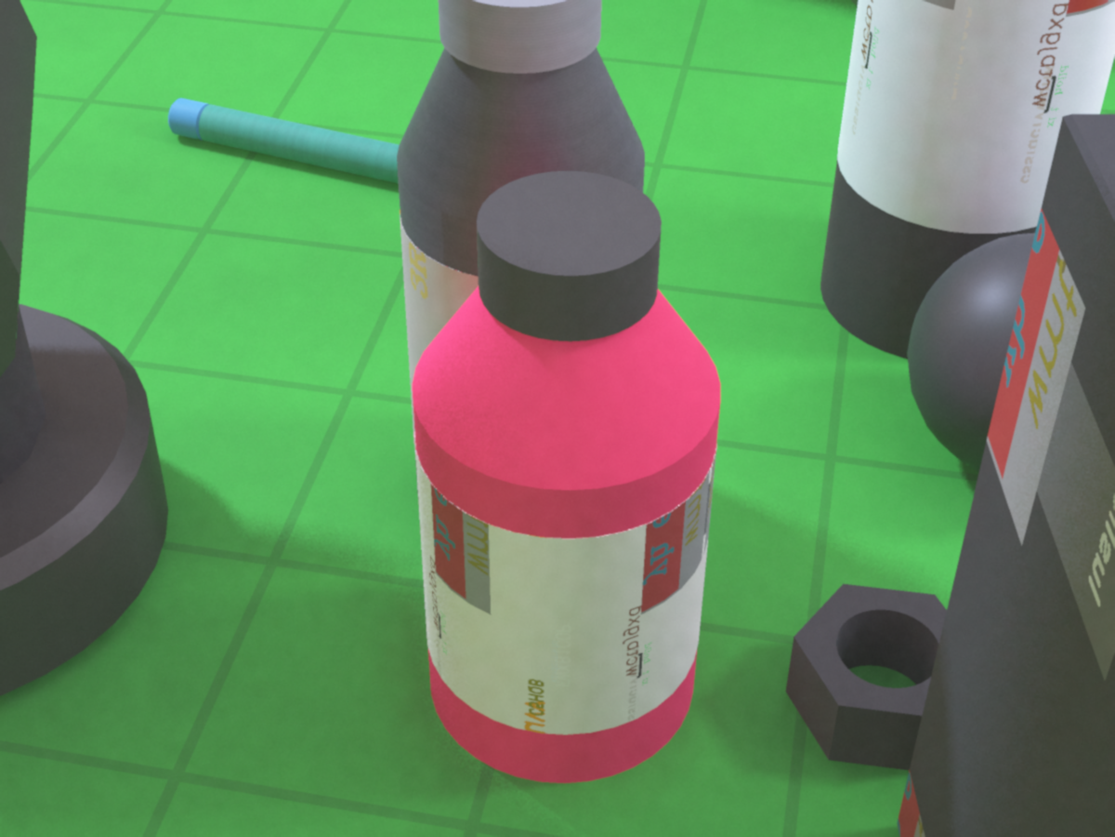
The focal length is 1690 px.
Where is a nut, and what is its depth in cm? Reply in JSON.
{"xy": [851, 702], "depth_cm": 32.0}
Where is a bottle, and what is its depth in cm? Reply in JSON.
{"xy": [565, 487], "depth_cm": 27.5}
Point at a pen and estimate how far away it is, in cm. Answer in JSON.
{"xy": [284, 139], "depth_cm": 48.7}
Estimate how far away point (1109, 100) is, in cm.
52.4
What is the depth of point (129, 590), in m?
0.353
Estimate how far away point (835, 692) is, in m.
0.322
